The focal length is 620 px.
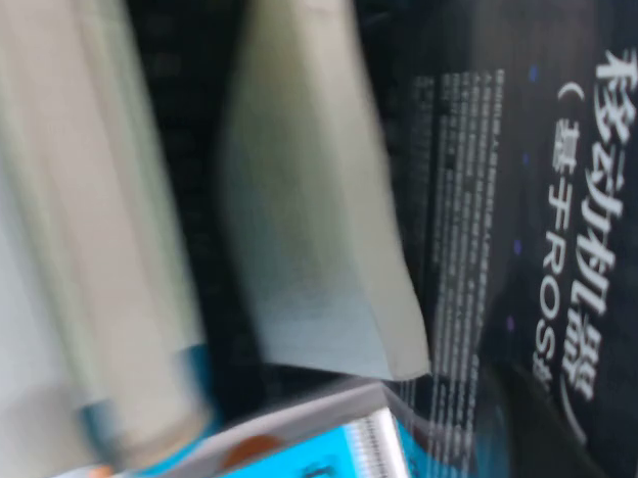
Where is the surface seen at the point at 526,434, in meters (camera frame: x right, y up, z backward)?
(0.028, -0.026, -0.083)

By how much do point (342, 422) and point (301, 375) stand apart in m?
0.037

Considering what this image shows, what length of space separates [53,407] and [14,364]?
0.034 meters

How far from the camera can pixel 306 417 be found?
354 mm

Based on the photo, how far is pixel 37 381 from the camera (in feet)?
1.206

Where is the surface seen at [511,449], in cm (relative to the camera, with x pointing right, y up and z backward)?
(2.5, -2.7, -8.0)

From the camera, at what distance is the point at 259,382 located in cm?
33.8

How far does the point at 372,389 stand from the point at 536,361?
0.280 m

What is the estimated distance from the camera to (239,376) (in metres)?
0.336

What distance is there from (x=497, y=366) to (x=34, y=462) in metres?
0.336

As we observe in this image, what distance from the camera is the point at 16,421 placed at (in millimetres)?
359

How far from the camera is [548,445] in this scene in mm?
80

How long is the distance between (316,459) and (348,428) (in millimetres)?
25

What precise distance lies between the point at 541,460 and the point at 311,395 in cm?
29.1

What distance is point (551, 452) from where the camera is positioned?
7.8 cm

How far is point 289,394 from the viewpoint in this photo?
34.9 centimetres

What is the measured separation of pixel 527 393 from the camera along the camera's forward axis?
0.310 feet

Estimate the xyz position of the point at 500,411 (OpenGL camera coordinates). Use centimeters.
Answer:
(2.7, -2.6, -9.4)
